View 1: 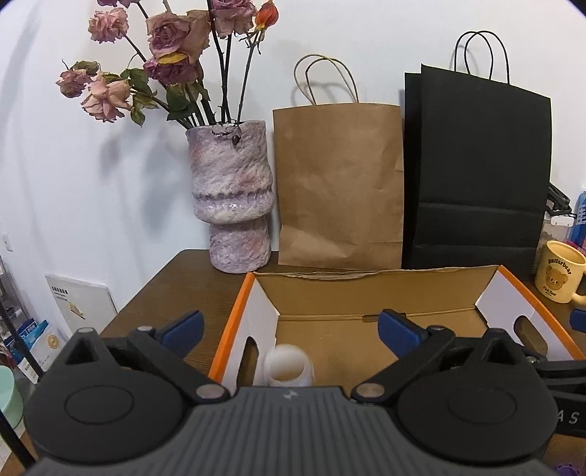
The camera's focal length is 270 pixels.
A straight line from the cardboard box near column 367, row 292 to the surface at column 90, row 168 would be 694 mm long.
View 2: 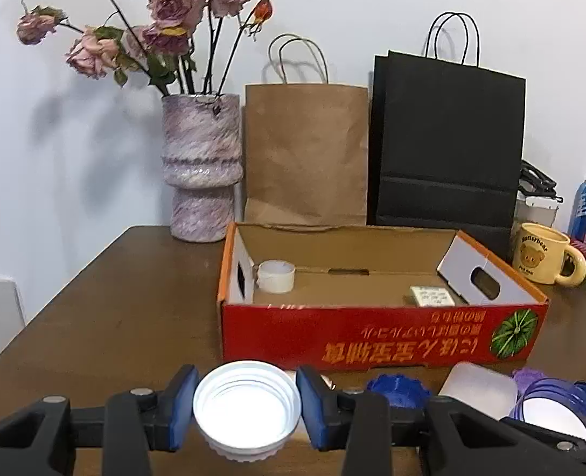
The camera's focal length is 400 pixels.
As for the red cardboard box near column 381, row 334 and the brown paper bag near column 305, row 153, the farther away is the brown paper bag.
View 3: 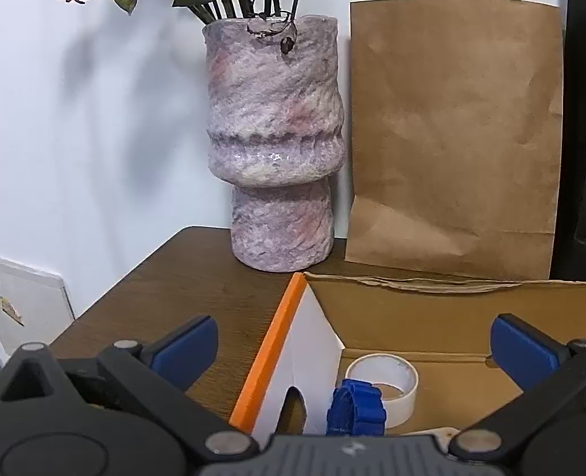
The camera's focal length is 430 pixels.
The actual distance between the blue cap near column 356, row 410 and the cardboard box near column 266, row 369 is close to 49 mm.
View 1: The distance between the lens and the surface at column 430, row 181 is 342 mm.
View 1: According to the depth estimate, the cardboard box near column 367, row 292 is 316 mm from the camera.
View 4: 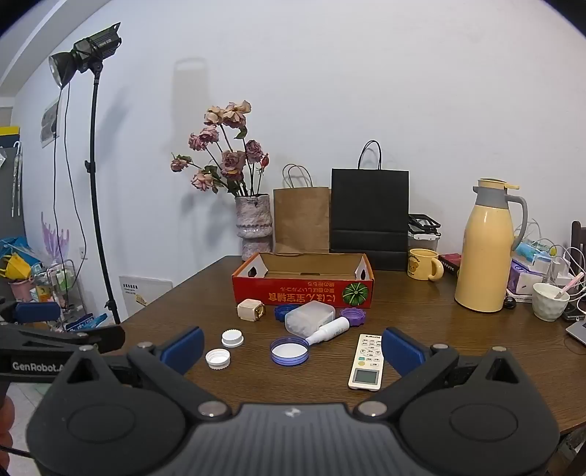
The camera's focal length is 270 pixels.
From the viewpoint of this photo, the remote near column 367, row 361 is 400 mm away.
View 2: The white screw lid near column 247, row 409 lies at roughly 128 mm from the camera.
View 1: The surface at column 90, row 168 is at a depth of 541 mm.
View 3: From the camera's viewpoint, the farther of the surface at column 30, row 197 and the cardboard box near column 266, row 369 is the surface at column 30, row 197.
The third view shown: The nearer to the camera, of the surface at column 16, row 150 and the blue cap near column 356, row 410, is the blue cap near column 356, row 410.
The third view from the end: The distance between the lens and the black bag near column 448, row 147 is 606 mm.
